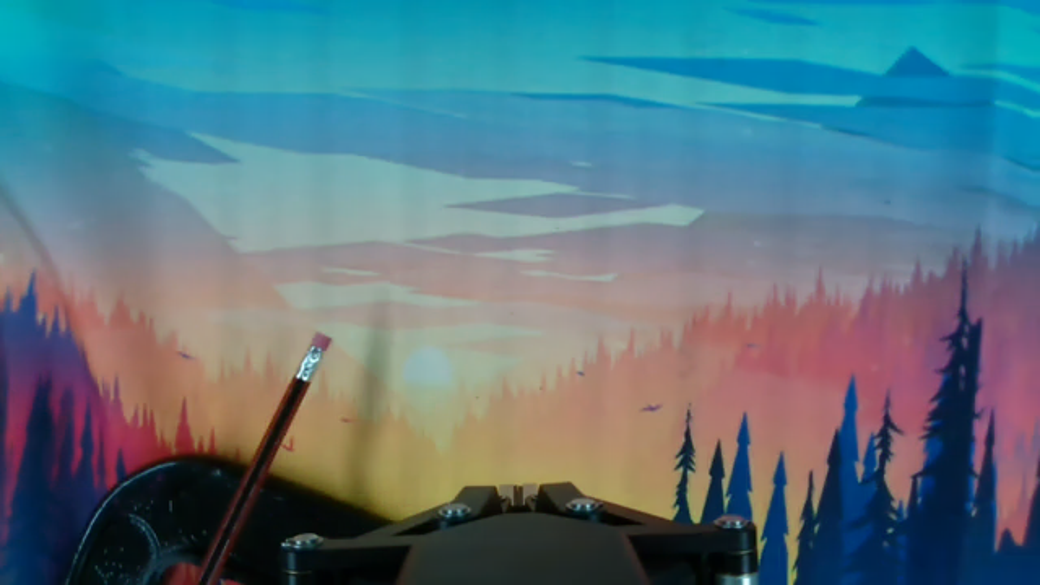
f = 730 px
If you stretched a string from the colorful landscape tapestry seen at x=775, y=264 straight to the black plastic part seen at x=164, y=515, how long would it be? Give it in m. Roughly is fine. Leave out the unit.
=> 0.29
